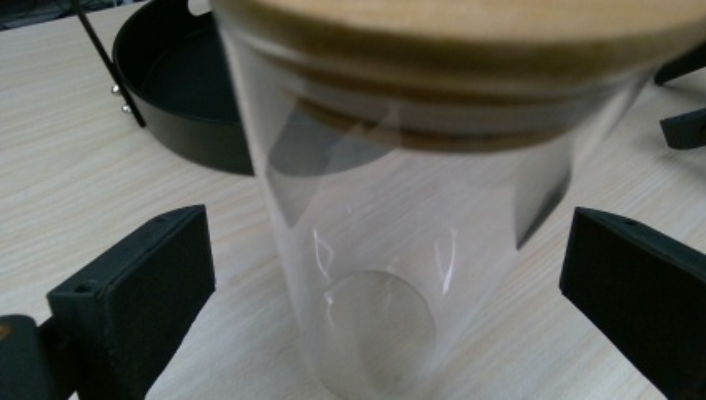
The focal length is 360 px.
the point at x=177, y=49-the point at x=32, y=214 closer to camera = The point at x=32, y=214
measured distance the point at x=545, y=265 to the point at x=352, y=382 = 11.8 cm
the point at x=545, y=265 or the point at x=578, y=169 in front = The point at x=545, y=265
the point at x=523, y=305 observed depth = 17.6 cm
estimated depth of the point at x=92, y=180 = 22.5 cm
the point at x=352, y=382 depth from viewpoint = 14.4 cm
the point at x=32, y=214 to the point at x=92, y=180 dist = 3.5 cm
